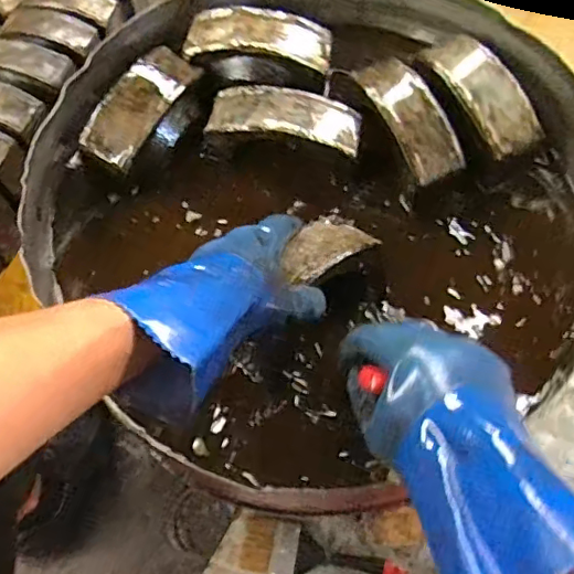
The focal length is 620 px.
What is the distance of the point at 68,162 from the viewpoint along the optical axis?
0.685 m

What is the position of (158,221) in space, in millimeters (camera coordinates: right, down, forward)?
(-138, -70, 660)

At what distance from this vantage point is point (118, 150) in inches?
24.70

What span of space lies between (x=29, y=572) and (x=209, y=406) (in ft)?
1.447

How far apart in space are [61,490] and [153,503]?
132 mm

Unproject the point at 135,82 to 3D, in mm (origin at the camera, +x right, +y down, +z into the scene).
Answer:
(-158, -213, 640)

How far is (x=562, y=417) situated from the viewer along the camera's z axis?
85.9cm

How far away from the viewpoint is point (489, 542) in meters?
0.298

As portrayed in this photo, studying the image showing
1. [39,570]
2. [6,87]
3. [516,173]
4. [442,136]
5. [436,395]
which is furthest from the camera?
[6,87]

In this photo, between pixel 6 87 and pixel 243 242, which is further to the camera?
pixel 6 87

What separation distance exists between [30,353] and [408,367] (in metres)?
0.213

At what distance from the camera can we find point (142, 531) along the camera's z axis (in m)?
0.830

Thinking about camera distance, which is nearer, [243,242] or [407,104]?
[243,242]

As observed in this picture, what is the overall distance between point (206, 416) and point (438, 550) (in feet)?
0.981

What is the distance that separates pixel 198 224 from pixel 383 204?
203mm

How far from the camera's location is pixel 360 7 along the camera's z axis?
736 mm

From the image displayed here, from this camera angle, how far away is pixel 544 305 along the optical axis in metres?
0.624

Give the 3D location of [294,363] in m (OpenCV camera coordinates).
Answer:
(0.007, 0.074, 0.596)

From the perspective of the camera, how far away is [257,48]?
0.673m

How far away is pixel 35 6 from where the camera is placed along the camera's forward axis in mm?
1067

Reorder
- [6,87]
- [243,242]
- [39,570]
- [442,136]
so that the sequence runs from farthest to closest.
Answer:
[6,87]
[39,570]
[442,136]
[243,242]

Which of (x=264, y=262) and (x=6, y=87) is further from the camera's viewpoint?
(x=6, y=87)

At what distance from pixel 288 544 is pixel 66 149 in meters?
0.555
